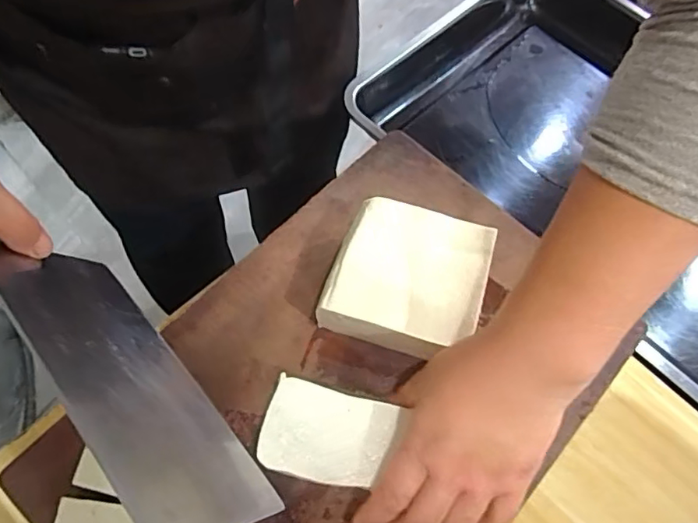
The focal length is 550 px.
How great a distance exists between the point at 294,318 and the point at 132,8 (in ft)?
0.85

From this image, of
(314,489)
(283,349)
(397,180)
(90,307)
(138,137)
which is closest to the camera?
(90,307)

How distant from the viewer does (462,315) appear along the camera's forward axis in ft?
1.36

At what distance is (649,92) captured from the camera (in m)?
0.27

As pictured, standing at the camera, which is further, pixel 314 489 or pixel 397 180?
pixel 397 180

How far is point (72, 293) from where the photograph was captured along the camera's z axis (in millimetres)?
365

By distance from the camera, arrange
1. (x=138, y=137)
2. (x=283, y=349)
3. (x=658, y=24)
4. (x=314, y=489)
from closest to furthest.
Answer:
1. (x=658, y=24)
2. (x=314, y=489)
3. (x=283, y=349)
4. (x=138, y=137)

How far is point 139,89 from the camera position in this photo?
489 millimetres

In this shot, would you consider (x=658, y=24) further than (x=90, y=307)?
No

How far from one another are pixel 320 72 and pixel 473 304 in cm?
32.5

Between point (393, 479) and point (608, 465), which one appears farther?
point (608, 465)

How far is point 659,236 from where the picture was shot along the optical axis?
0.918ft

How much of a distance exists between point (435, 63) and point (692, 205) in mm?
519

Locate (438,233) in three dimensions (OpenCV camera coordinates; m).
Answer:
(0.072, -0.022, 0.444)

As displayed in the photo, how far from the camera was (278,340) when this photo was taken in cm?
46.3

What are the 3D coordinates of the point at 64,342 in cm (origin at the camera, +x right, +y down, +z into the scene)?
(-16.0, 4.6, 31.1)

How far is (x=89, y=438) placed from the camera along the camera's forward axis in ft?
0.87

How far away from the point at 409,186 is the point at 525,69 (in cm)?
33.5

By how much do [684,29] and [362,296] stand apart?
9.99 inches

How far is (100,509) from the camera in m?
0.38

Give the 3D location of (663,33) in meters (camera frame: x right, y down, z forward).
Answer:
(0.153, -0.111, 0.269)

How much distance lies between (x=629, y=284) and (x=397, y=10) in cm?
174.8

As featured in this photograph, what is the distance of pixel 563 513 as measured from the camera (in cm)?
44.6
